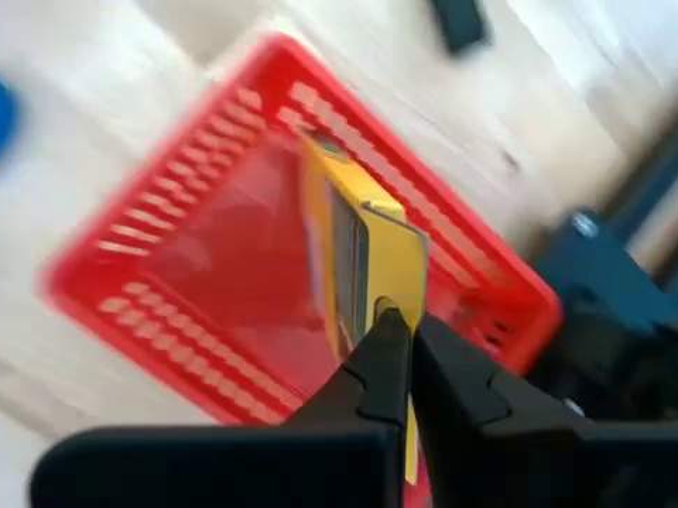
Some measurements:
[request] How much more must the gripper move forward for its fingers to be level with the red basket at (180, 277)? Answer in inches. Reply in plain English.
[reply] Approx. 3.4 inches.
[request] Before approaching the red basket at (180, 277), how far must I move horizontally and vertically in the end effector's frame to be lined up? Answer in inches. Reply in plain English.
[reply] The gripper should go 3.6 inches to the left and 1.0 inches down.
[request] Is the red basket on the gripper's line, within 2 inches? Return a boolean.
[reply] False
